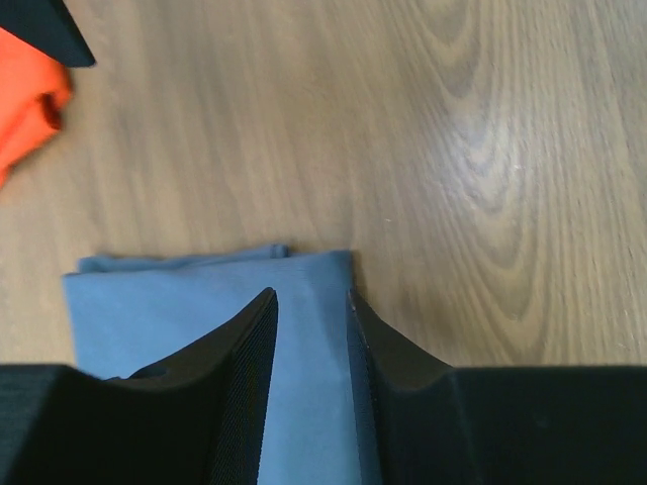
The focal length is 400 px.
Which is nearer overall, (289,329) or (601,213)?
(601,213)

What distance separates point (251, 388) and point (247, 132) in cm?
15.1

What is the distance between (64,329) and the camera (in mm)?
329

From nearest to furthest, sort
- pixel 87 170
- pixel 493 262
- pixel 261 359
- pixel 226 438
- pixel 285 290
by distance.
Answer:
pixel 226 438, pixel 261 359, pixel 493 262, pixel 285 290, pixel 87 170

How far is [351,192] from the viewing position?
17.8 centimetres

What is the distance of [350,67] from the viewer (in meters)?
0.172

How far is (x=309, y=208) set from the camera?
19.0 centimetres

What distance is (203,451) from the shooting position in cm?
6.0

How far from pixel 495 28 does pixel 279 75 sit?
0.099 metres

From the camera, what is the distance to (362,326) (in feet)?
0.335

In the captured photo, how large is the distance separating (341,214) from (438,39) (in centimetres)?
8.1

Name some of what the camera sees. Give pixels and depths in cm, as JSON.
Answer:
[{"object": "blue cloth", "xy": [162, 313], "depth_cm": 23.0}]

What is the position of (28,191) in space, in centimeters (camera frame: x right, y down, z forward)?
(-25.9, -4.9, 34.0)

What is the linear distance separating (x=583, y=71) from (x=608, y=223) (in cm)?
5.1

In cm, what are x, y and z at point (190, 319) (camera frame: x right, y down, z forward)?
(-7.5, 4.0, 21.9)

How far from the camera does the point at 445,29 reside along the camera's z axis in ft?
0.495

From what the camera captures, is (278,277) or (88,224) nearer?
(278,277)

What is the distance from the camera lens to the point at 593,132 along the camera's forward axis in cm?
13.0
